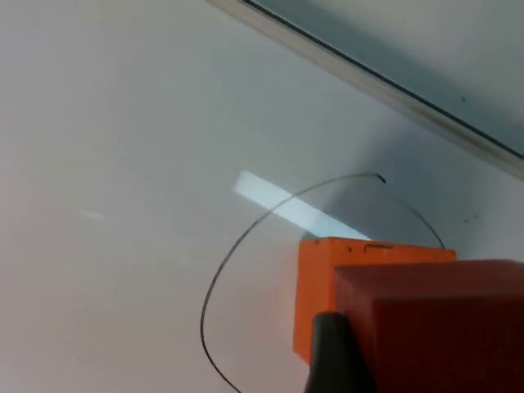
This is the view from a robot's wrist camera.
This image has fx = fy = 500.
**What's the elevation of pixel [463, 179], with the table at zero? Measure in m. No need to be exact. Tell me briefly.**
Pixel [463, 179] is 0.00 m above the table.

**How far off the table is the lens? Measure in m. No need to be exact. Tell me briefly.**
The camera is 0.23 m above the table.

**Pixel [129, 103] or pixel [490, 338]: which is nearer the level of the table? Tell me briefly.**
Of pixel [129, 103] and pixel [490, 338], pixel [129, 103] is lower.

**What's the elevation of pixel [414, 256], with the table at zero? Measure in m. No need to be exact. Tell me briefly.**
Relative to the table, the height of pixel [414, 256] is 0.05 m.

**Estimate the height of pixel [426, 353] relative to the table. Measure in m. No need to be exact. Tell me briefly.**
Measured up from the table, pixel [426, 353] is at 0.13 m.

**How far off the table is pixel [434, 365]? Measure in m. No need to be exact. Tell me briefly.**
Pixel [434, 365] is 0.13 m above the table.

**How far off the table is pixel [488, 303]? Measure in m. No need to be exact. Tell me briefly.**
Pixel [488, 303] is 0.13 m above the table.

